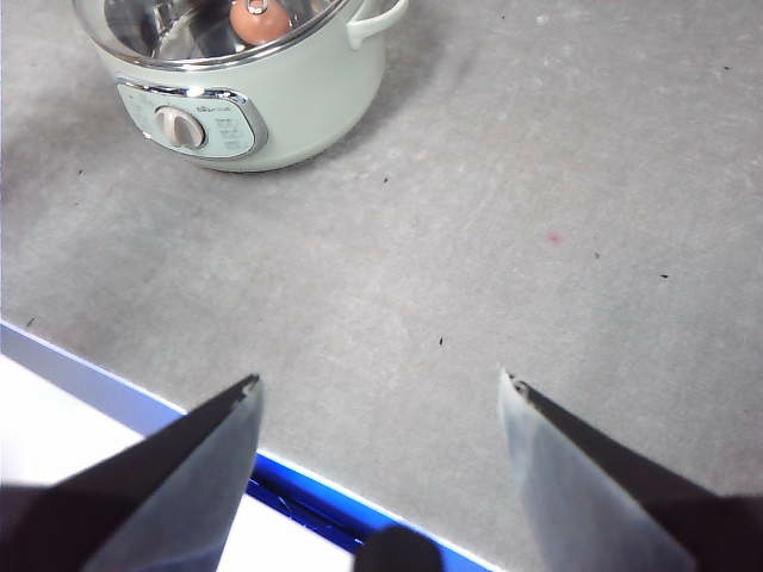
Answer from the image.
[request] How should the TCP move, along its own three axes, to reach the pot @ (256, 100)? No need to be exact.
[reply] 10 cm left, then 5 cm up, then 31 cm forward
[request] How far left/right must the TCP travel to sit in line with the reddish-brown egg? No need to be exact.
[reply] 11 cm left
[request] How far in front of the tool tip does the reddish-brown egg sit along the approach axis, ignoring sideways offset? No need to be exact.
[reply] 41 cm
